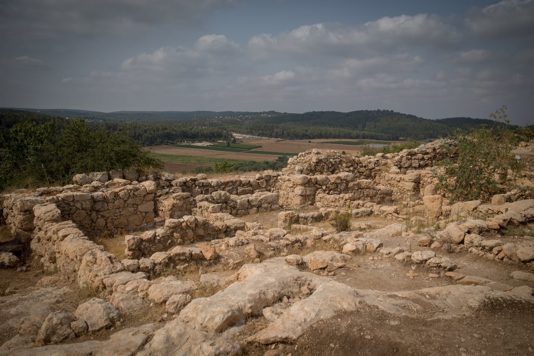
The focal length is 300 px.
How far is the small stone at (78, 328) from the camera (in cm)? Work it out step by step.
Endpoints: (72, 330), (87, 325)
Physical span ≈ 20.9 cm
Span in the image = √((87 − 72)² + (330 − 325)²) = 16 px
Distance from the camera = focal length × physical span ÷ span in the image = 300 × 20.9 ÷ 16 = 391.9 cm
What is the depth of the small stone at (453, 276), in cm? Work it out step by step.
Endpoints: (445, 272), (464, 277)
Physical span ≈ 33.8 cm
Span in the image = √((464 − 445)² + (277 − 272)²) = 20 px
Distance from the camera = focal length × physical span ÷ span in the image = 300 × 33.8 ÷ 20 = 507.0 cm
